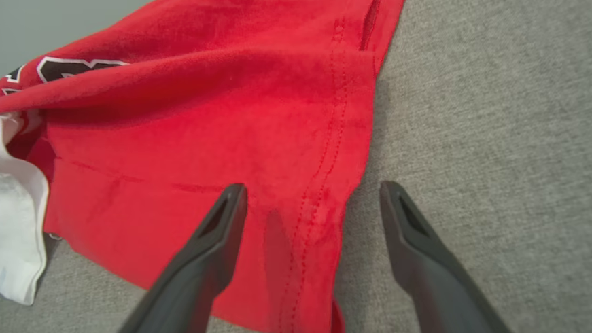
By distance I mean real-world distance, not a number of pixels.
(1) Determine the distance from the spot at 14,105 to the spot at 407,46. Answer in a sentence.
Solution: The spot at 407,46 lies at a distance from the spot at 14,105 of about 8.0 inches.
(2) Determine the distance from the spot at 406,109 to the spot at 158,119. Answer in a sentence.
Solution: The spot at 158,119 lies at a distance from the spot at 406,109 of about 4.8 inches.
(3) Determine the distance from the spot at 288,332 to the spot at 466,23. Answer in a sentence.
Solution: The spot at 466,23 lies at a distance from the spot at 288,332 of about 5.5 inches.
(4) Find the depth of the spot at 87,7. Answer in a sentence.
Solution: Relative to the camera, the spot at 87,7 sits at a depth of 24.0 inches.
